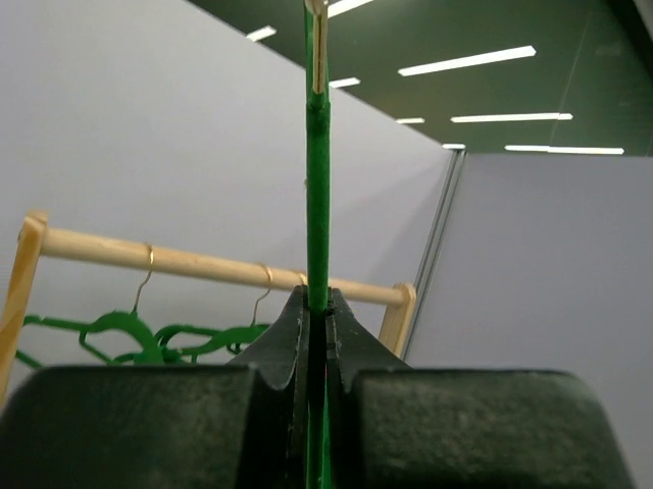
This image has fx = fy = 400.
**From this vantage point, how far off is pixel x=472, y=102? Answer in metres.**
2.74 metres

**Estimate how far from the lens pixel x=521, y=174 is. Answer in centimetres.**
95 centimetres

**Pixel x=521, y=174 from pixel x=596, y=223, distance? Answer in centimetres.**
21 centimetres

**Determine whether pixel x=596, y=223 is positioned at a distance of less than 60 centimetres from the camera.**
no

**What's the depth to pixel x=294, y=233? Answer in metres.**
0.83 metres

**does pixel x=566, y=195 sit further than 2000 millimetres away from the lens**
no

